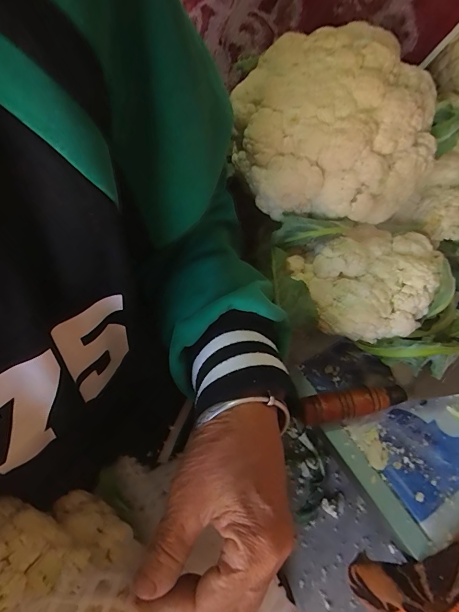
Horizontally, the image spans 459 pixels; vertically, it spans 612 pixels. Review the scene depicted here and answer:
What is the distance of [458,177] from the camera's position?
13.70 inches

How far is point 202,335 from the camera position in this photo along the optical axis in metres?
0.23

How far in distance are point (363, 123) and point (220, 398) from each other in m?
0.23

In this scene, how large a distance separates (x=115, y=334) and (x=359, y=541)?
0.66 meters

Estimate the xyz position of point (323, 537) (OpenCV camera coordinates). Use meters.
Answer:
(0.174, 0.427, 0.654)

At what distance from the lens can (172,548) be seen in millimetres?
179

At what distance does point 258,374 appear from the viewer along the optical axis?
0.694 ft

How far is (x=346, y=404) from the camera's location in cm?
34.5

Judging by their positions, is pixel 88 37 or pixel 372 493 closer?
pixel 88 37

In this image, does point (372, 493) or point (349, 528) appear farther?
point (349, 528)

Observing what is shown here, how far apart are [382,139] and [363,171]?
2.6cm

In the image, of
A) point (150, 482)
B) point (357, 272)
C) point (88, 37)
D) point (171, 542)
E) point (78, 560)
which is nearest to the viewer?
point (88, 37)

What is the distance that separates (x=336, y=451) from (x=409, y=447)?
74 millimetres

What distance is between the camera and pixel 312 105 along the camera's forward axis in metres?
0.28

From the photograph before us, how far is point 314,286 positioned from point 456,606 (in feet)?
0.95

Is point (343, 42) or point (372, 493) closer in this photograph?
point (343, 42)

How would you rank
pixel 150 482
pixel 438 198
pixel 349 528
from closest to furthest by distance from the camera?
1. pixel 150 482
2. pixel 438 198
3. pixel 349 528

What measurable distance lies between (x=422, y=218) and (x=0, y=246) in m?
0.35

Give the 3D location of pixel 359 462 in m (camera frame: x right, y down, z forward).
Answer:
(0.127, 0.153, 0.348)

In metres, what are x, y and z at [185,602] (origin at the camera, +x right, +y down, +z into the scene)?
(-0.021, 0.143, 0.172)

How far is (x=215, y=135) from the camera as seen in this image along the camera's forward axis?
0.21 m

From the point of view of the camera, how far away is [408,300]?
0.30 metres

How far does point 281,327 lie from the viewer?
0.900 ft
